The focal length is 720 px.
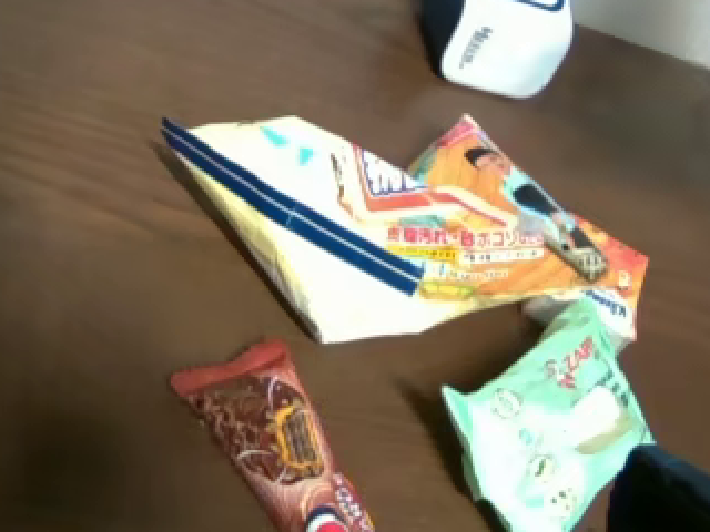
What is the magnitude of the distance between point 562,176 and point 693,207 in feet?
0.375

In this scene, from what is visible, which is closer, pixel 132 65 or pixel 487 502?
pixel 487 502

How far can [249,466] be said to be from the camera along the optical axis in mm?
261

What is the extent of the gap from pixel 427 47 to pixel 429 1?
0.132 ft

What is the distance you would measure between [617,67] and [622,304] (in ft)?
1.117

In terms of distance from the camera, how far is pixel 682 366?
0.427 m

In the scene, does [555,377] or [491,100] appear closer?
[555,377]

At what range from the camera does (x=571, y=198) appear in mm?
485

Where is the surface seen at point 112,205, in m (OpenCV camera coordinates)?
(-0.112, -0.028, 0.321)

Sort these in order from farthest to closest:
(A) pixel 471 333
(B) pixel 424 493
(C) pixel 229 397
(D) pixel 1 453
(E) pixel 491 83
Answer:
1. (E) pixel 491 83
2. (A) pixel 471 333
3. (B) pixel 424 493
4. (C) pixel 229 397
5. (D) pixel 1 453

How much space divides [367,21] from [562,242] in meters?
0.247

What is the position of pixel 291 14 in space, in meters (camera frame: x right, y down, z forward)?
(-0.044, -0.172, 0.482)

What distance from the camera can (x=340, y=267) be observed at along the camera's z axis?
0.307 m

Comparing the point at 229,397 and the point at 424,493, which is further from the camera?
the point at 424,493

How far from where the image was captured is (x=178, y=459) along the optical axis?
26.6cm

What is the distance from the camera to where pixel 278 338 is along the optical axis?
31.9 cm

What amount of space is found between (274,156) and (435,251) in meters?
0.081

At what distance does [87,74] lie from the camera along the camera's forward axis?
36.4 centimetres

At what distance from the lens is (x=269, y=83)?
0.426 metres

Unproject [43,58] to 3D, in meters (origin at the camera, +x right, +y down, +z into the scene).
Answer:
(-0.164, -0.109, 0.356)

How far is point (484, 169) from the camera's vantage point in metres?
0.382

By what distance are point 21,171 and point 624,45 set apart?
562 mm

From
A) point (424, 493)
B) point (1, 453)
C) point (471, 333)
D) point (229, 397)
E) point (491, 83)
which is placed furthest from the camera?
point (491, 83)
